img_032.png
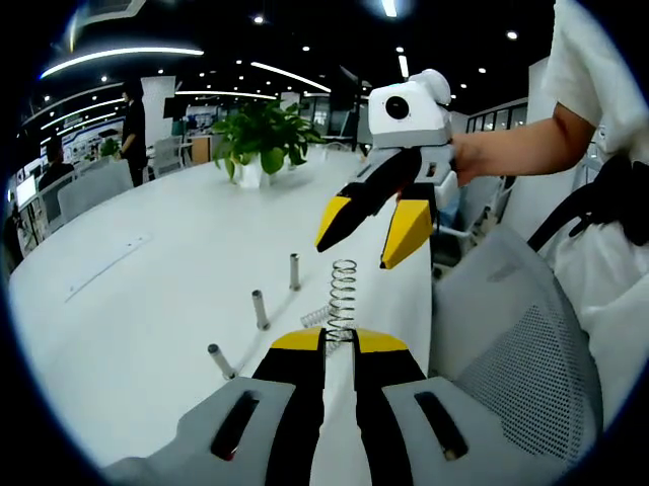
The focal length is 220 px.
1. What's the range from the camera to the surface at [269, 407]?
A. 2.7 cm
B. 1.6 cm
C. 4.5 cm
C
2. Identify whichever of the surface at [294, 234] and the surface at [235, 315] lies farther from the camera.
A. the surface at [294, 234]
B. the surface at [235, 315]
A
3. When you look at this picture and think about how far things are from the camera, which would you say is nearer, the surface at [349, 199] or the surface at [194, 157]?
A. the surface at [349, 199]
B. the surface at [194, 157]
A
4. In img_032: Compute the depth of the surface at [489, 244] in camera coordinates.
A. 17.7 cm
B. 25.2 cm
B
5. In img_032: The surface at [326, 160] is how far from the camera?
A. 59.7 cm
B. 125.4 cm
B
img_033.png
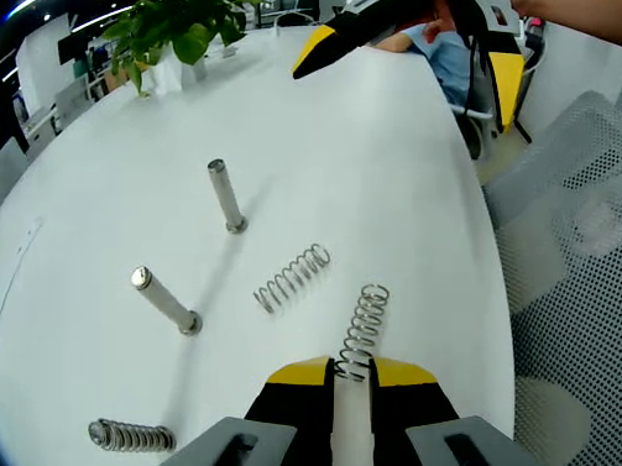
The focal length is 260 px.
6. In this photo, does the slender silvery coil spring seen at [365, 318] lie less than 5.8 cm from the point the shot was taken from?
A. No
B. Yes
A
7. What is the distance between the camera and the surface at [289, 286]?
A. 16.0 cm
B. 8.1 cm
A
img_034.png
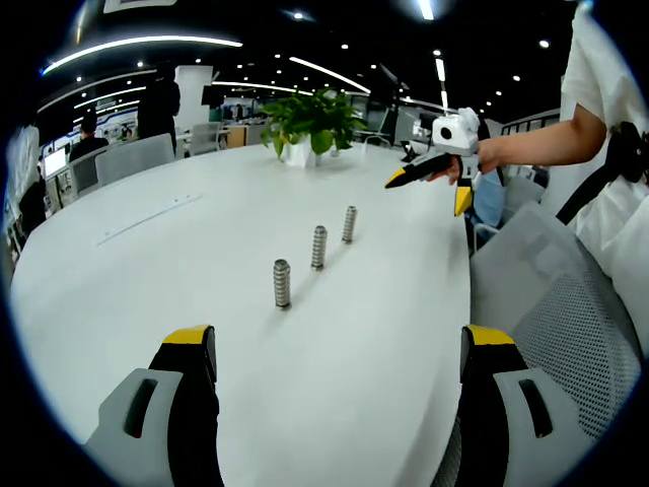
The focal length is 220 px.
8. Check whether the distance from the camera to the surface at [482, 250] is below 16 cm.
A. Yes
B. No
B
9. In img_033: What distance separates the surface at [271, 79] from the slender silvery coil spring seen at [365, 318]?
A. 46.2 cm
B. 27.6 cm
A
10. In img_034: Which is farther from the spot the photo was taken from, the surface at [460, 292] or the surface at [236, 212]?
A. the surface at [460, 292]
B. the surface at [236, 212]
B
